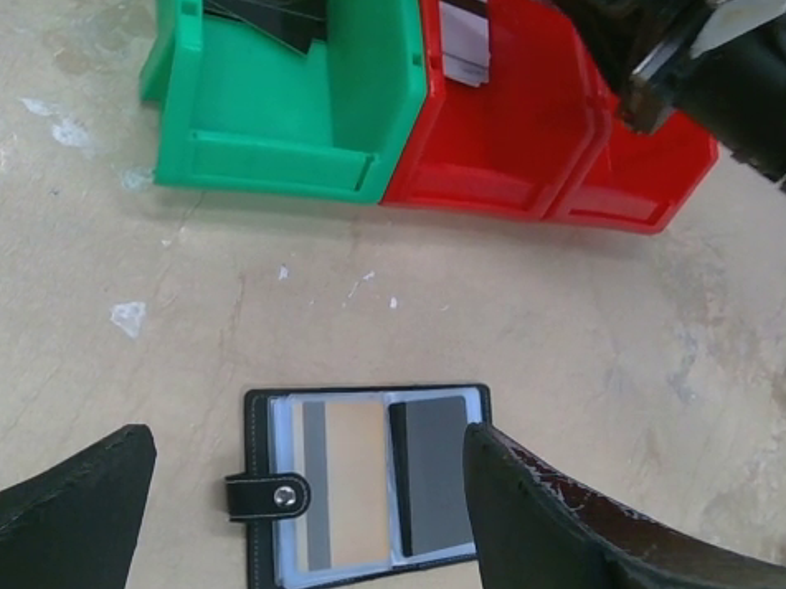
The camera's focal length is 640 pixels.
As pictured, is the wallet to the left or the right of the gripper fingers?
right
As pictured, are the gripper fingers to the left or the right of the black card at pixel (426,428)?
left
